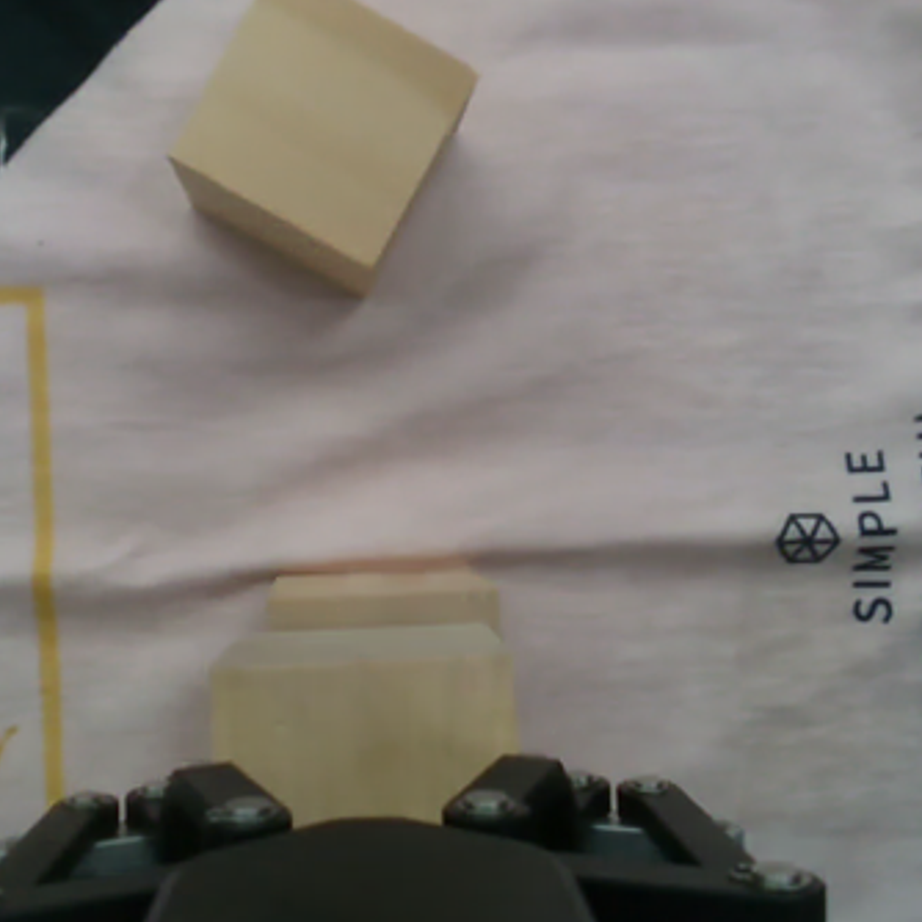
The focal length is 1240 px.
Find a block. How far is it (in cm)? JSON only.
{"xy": [329, 111], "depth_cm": 31.8}
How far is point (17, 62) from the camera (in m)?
0.373
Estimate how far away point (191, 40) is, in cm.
37.5
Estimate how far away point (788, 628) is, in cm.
37.7
